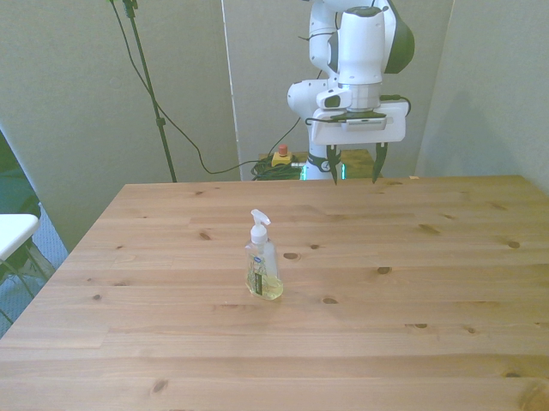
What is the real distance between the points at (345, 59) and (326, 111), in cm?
10.1
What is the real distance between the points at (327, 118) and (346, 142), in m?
0.068
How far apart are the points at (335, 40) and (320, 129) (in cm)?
17.5
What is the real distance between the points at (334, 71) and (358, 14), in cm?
12.5
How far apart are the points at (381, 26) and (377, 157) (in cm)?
25.4
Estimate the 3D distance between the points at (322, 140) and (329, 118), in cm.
4.8
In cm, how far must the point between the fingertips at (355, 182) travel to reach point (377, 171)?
5.4
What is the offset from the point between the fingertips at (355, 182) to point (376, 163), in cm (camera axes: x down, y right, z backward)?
-3.9, 3.7, 3.4
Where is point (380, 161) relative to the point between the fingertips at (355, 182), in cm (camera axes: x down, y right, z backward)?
-4.5, 4.6, 3.7
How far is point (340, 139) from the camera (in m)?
0.714
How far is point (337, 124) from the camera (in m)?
0.703
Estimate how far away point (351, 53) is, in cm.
62.1
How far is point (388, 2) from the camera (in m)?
0.749
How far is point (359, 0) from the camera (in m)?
0.786
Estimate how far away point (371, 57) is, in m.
0.618
